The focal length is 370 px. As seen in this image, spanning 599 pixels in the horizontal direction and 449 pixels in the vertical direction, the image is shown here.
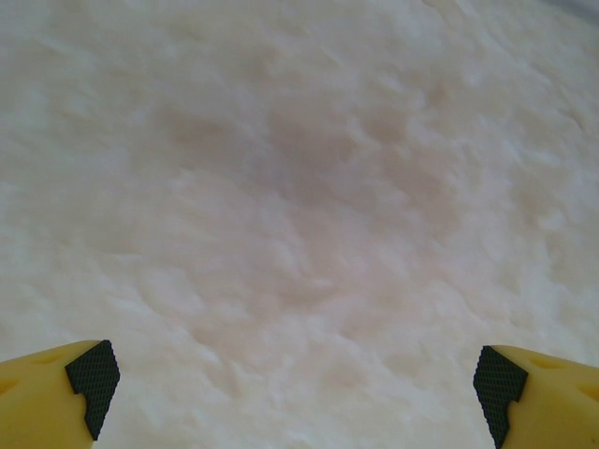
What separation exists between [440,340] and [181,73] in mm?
271

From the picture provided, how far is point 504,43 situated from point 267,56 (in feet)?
0.727

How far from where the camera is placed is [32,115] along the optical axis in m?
0.251

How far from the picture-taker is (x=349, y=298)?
25.2 centimetres

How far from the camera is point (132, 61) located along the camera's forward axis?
0.273 m

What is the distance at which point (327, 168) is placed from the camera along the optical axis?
0.902 ft

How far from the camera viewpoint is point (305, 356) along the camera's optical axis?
0.782 ft

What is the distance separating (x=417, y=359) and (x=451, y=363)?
2.5cm

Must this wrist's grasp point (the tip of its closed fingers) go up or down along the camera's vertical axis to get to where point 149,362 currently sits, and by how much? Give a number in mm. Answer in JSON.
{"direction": "down", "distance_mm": 48}

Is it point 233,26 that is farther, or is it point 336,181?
point 233,26

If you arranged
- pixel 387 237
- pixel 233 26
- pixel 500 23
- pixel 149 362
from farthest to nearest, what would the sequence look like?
pixel 500 23 → pixel 233 26 → pixel 387 237 → pixel 149 362

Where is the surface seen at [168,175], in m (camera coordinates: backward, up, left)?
(-0.255, 0.036, 0.086)

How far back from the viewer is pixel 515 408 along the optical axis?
0.261 ft

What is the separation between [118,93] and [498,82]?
0.314 m

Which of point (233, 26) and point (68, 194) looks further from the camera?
point (233, 26)

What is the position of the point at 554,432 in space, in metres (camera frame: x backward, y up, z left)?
(-0.068, -0.038, -0.049)

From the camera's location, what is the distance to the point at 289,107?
0.283 metres

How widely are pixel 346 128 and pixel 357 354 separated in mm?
166

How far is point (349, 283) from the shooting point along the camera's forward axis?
25.5cm

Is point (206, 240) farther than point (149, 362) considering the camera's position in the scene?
Yes

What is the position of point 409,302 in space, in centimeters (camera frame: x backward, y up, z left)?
(-25.8, -5.3, -8.2)

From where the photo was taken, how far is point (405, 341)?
0.823 feet

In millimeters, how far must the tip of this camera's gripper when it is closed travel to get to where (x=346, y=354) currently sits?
161

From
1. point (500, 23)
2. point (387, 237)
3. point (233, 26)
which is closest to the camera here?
point (387, 237)

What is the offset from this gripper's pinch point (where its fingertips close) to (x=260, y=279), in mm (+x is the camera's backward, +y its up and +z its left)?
(-153, 0, 23)

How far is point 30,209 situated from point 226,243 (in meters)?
0.128

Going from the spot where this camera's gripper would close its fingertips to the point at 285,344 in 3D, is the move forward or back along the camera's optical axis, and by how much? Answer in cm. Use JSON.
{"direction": "forward", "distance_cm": 14.5}
